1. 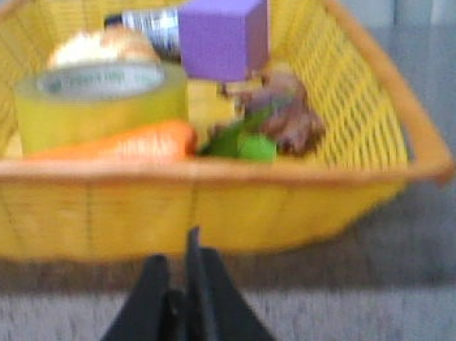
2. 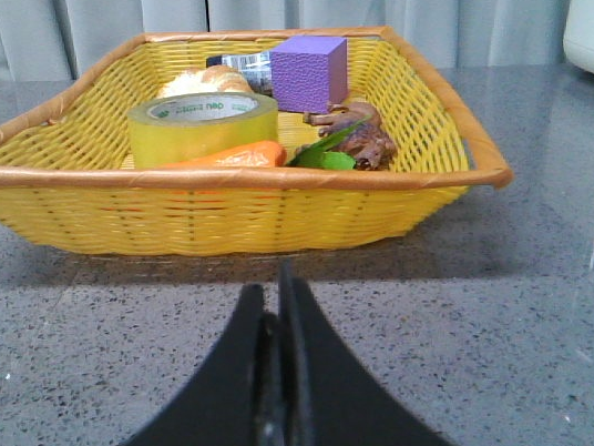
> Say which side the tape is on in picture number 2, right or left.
Left.
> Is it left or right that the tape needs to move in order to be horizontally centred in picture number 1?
Right.
